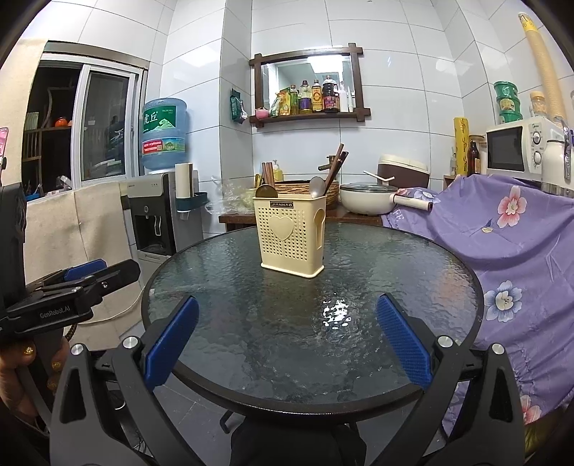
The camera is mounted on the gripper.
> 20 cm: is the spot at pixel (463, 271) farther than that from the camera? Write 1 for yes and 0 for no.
1
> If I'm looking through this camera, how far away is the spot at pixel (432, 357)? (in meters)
0.062
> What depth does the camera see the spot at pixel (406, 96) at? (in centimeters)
105.8
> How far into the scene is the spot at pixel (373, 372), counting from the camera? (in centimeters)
19.5
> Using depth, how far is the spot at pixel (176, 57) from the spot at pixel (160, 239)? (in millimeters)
1199
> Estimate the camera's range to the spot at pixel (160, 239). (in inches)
40.5
